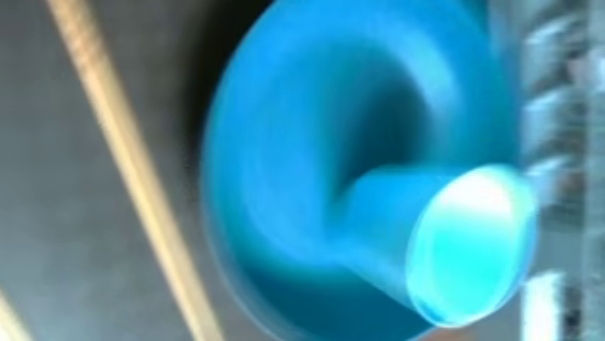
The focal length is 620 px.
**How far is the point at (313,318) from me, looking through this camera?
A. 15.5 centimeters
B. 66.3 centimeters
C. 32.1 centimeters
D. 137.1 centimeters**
C.

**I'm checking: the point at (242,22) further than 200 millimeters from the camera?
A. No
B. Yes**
B.

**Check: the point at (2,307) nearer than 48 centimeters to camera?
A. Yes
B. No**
A.

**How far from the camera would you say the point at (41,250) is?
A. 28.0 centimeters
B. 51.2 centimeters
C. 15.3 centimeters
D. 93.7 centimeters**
A.

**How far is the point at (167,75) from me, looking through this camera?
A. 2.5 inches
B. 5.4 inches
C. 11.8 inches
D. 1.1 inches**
C.

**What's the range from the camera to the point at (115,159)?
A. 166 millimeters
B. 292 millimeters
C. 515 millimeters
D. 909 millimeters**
B.

